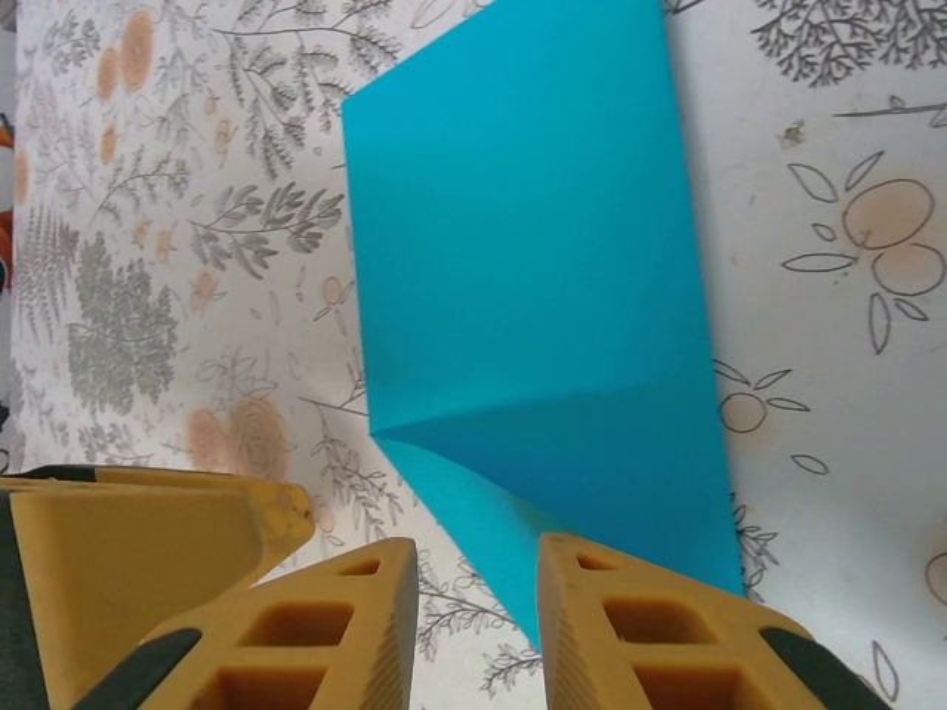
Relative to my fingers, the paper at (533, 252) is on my right.
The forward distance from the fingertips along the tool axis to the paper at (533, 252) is 6.8cm.
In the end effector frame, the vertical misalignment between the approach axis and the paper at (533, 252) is 3.2cm up.
